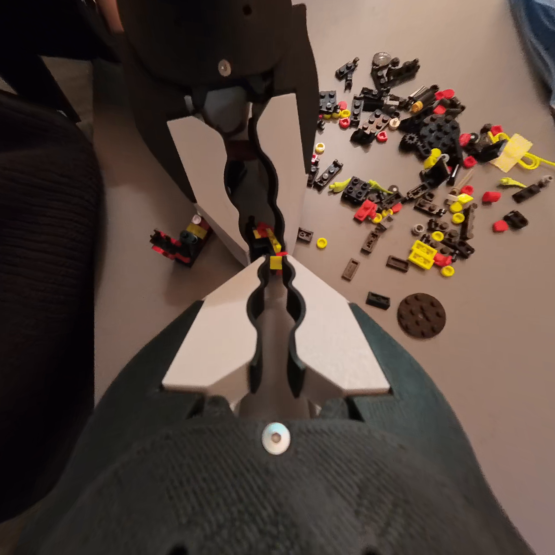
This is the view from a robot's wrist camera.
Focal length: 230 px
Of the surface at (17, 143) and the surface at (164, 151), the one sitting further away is the surface at (17, 143).
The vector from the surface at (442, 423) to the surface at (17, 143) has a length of 10.7 inches.
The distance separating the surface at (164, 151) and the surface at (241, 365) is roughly 4.5 inches.
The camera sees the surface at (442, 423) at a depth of 2.2 inches.
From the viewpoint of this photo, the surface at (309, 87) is 4.8 inches away.
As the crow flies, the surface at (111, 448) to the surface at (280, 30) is 6.5 inches.
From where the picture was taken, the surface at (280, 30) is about 4.2 inches away.
